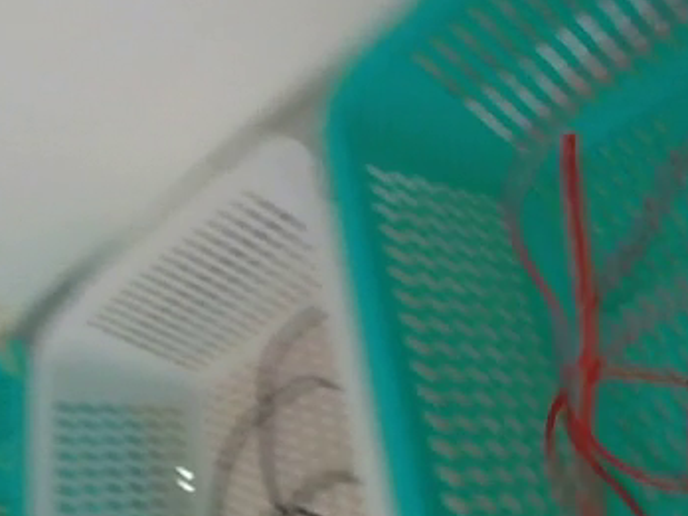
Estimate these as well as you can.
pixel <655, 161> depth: 0.347 meters
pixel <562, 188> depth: 0.376 meters
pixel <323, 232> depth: 0.341 meters
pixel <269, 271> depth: 0.457 meters
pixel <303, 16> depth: 0.435 meters
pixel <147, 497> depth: 0.488 meters
